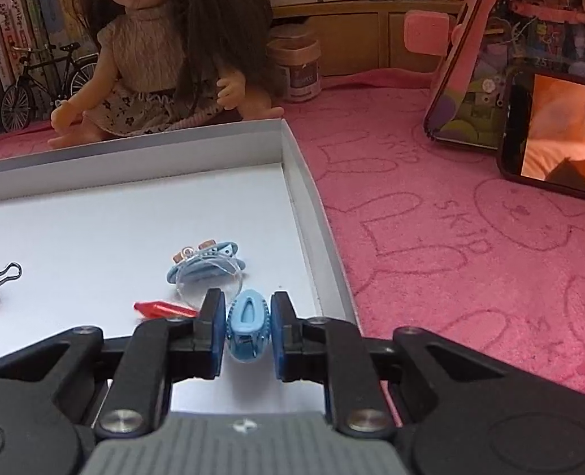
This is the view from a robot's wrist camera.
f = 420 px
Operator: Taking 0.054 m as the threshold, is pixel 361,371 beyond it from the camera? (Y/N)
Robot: Y
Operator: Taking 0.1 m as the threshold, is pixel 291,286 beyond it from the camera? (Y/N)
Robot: Y
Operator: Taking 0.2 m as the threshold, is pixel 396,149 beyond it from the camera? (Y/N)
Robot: Y
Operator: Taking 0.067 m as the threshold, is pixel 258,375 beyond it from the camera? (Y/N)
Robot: Y
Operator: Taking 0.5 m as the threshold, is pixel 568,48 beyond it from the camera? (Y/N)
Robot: N
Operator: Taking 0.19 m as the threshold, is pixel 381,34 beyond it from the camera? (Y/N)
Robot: Y
